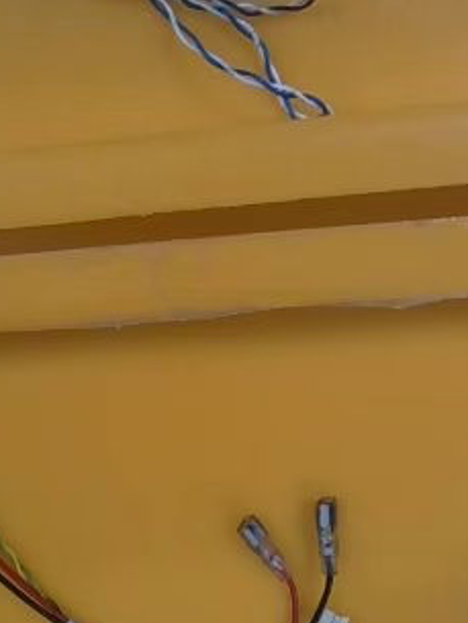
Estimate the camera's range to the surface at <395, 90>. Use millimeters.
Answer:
approximately 228 millimeters
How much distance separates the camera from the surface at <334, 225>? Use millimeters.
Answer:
approximately 169 millimeters
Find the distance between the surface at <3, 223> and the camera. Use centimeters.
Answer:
approximately 16.2 centimeters
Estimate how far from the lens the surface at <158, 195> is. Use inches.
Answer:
approximately 6.5 inches
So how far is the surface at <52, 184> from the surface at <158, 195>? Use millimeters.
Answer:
approximately 21 millimeters
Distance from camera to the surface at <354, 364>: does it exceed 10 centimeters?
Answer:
yep
